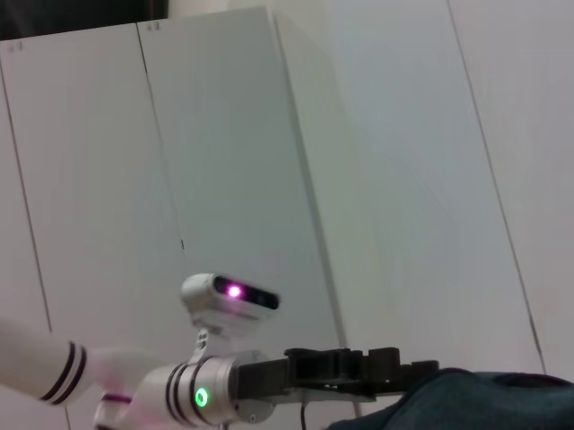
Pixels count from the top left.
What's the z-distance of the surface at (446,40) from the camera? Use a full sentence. The depth of the surface at (446,40) is 73.9 cm.
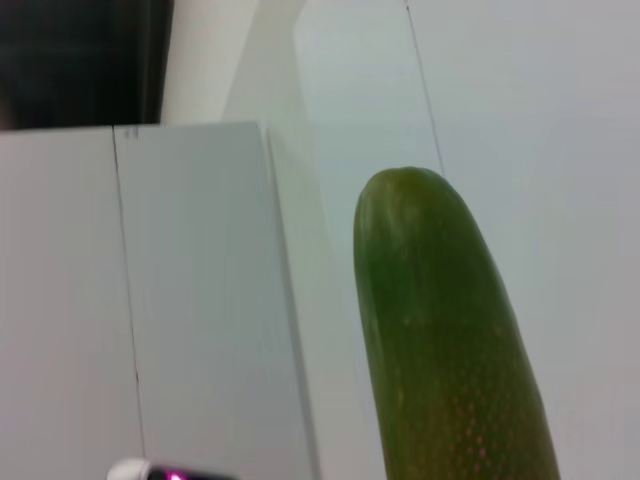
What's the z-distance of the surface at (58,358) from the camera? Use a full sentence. The depth of the surface at (58,358) is 141.1 cm.
